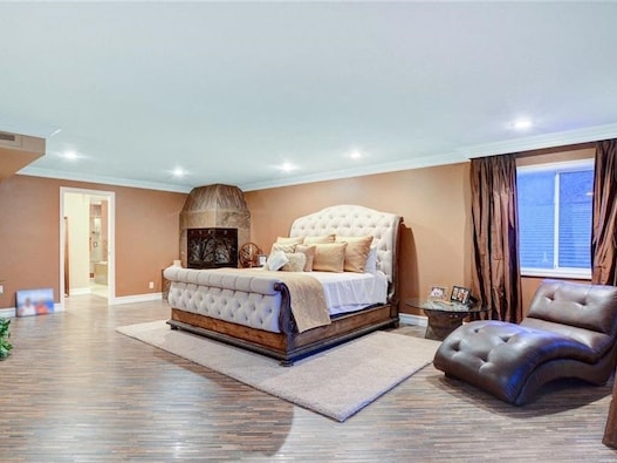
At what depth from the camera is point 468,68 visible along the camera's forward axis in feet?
8.24

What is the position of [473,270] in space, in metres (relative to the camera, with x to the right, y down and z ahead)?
(2.09, 0.49, 4.67)

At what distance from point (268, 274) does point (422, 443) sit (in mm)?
2147

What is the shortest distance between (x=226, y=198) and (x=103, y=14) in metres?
5.51

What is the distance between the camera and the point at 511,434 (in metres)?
2.32

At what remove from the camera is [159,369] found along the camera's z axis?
3237mm

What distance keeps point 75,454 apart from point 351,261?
366 centimetres

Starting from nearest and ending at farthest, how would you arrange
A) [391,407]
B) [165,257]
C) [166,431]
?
[166,431] → [391,407] → [165,257]

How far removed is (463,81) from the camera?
2.72 metres

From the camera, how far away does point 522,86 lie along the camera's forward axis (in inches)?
112

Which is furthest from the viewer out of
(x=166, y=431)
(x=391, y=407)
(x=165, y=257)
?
(x=165, y=257)

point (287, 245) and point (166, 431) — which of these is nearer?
point (166, 431)

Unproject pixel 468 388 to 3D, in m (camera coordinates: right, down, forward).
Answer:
(1.31, 1.30, 3.02)

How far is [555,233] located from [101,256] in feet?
34.7

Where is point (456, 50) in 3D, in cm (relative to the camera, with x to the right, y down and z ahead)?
(91, -112, 227)

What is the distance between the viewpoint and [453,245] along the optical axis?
496 centimetres

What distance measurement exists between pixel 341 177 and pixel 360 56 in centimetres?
377

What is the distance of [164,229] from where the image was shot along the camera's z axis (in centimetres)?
734

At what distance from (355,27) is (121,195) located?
609cm

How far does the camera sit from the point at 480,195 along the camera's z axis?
467 centimetres

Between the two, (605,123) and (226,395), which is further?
(605,123)

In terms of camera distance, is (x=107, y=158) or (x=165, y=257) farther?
(x=165, y=257)

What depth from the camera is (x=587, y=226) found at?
423 centimetres
